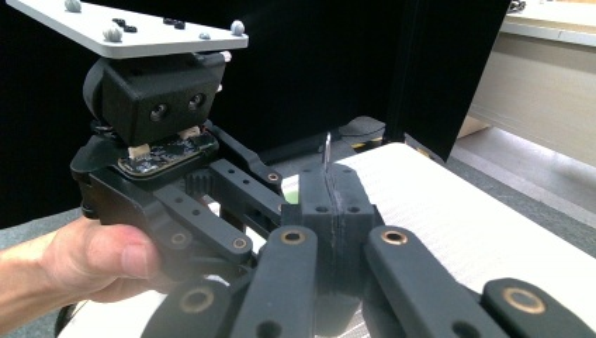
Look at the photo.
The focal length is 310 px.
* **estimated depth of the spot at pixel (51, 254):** 15.1 centimetres
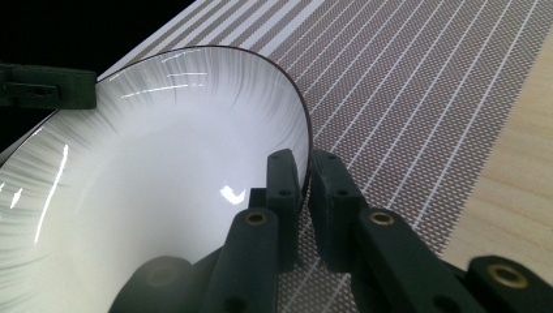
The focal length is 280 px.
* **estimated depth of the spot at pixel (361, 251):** 6.6 centimetres
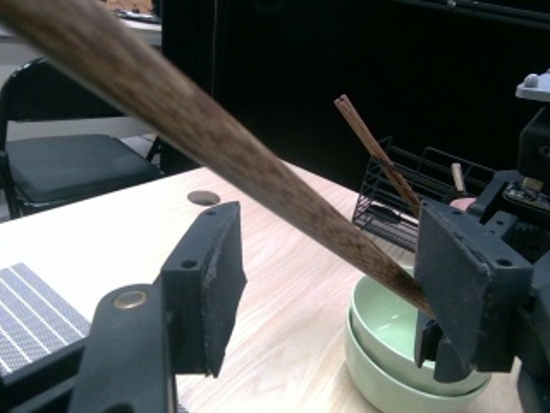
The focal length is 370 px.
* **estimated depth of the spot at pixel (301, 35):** 127.1 centimetres
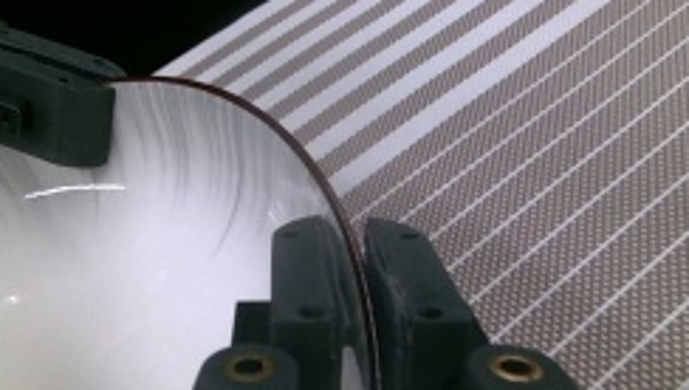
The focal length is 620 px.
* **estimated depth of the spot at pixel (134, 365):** 16.3 centimetres
